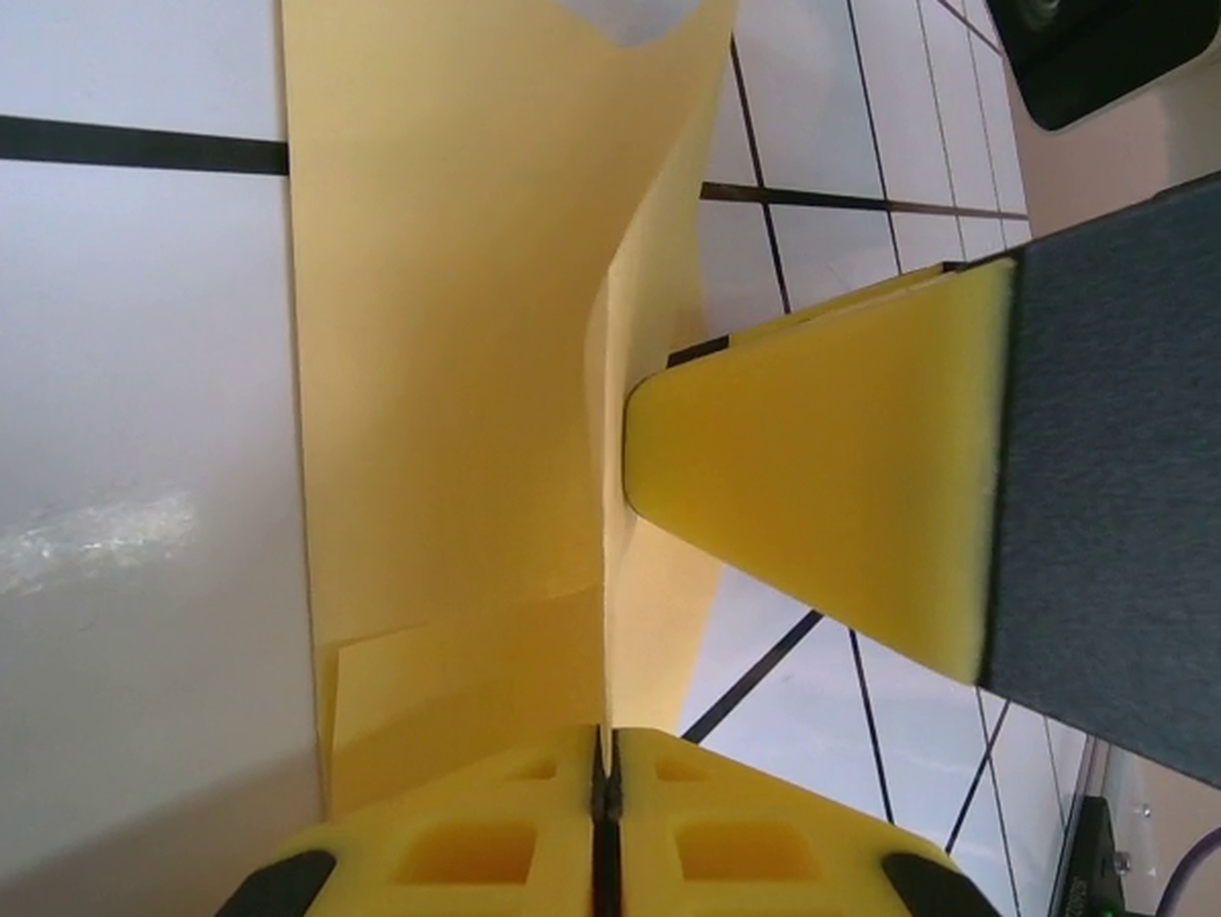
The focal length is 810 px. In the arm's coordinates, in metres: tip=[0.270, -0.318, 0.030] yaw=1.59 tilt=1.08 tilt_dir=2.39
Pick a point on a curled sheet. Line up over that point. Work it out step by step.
Curled sheet: at (499, 164)
Going straight down, the gripper lands at: (480, 751)
Error right in the image ≈ -0.002 m
Error up in the image ≈ 0.084 m
Image right, in the arm's axes = (cos(yaw), sin(yaw)) = (cos(1.59), sin(1.59)) = (-0.019, 1.000)
Image up, in the arm's axes = (-sin(yaw), cos(yaw)) = (-1.000, -0.019)
Move = error right × image right + error up × image up = -0.002 × (-0.019, 1.000) + 0.084 × (-1.000, -0.019) = (-0.084, -0.004) m
Goal = tip + move = (0.270, -0.318) + (-0.084, -0.004) = (0.186, -0.322) m
Length of the move = √((-0.084)² + (-0.004)²) = 0.084 m
Lined up already (within 0.02 m)? 0.084 ≥ 0.02, so no
